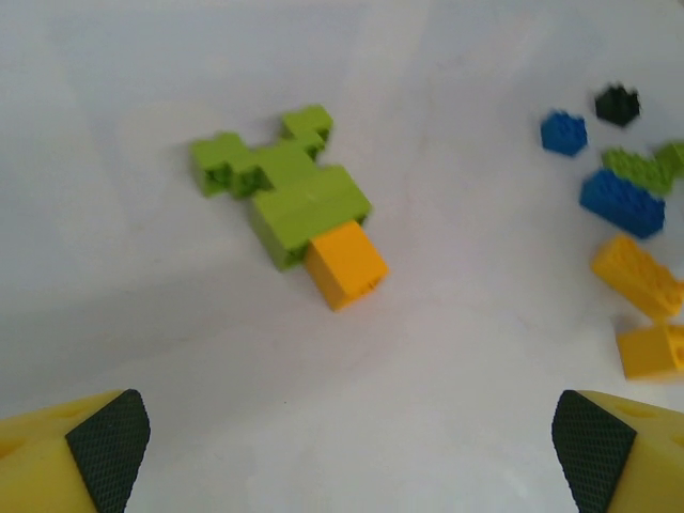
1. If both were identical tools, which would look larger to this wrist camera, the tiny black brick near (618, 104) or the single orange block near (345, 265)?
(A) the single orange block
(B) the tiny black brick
A
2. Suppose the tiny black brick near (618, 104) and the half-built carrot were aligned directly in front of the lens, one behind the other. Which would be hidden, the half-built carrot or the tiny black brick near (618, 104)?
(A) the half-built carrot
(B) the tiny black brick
B
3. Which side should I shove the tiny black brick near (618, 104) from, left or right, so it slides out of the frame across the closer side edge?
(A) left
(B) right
A
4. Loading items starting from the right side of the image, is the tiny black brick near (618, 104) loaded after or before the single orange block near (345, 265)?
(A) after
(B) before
B
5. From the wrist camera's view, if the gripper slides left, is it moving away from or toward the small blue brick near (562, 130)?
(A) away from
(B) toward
A
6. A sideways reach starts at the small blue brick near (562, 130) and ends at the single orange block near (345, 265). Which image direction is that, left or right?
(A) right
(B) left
B
